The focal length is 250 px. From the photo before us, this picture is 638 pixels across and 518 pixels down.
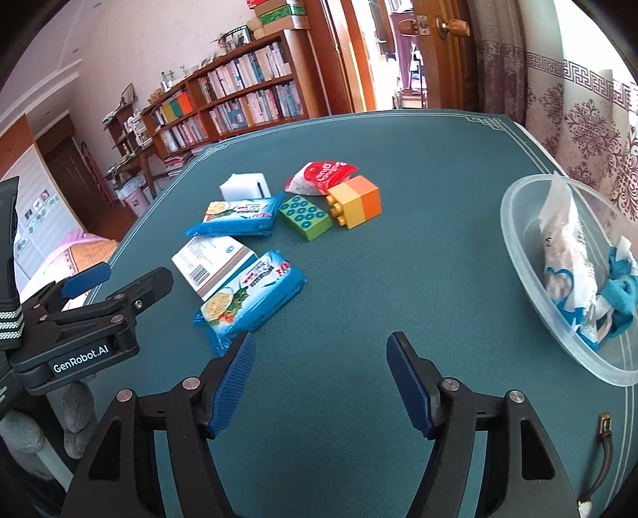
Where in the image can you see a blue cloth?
[622,295]

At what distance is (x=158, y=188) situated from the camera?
7.157ft

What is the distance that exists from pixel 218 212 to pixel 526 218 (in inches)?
12.44

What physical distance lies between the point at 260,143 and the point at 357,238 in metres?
0.374

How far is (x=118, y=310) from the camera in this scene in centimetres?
9.6

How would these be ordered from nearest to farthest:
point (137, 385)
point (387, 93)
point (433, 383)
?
point (433, 383) < point (137, 385) < point (387, 93)

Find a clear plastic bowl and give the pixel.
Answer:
[518,247]

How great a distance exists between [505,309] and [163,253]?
1.290 ft

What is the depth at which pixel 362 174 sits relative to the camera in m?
0.284

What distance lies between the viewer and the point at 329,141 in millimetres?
375

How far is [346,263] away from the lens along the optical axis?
0.667ft

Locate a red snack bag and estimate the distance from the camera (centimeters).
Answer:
[321,177], 25.5 centimeters

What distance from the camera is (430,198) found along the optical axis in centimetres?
22.9

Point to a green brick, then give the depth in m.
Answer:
(305, 217), 0.234 m

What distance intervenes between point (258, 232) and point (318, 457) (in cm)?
20.1

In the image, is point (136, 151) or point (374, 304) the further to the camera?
point (136, 151)

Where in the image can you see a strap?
[607, 456]

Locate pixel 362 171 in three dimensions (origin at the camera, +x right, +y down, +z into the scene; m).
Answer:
(0.055, -0.124, 0.290)

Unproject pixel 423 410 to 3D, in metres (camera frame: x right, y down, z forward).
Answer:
(0.033, 0.045, 0.064)

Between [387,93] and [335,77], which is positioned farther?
[387,93]

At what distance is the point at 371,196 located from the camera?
213mm

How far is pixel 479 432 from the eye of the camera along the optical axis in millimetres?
96

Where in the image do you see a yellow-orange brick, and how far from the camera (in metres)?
(355,201), 0.210 metres
